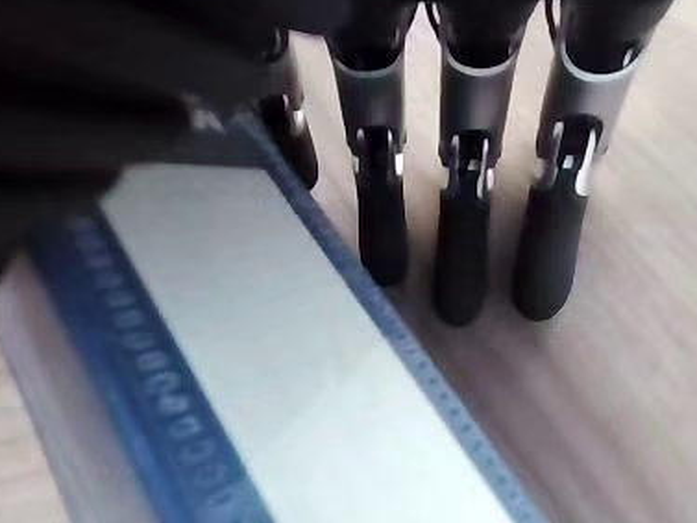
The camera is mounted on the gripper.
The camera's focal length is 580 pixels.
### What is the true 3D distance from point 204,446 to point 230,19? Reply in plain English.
The real-world distance between point 204,446 and point 230,19 is approximately 40 millimetres.

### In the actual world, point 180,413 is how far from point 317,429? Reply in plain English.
Between point 180,413 and point 317,429, the distance is 16 millimetres.

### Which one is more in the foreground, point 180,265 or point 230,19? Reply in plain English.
Of point 180,265 and point 230,19, the shallower in depth is point 230,19.

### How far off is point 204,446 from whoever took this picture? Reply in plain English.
From the lens, point 204,446 is about 59 millimetres away.

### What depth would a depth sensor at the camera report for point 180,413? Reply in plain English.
The estimated depth of point 180,413 from the camera is 59 millimetres.

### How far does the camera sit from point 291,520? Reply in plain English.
Point 291,520 has a depth from the camera of 60 millimetres.

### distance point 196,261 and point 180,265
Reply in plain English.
The 3D distance between point 196,261 and point 180,265 comes to 2 millimetres.

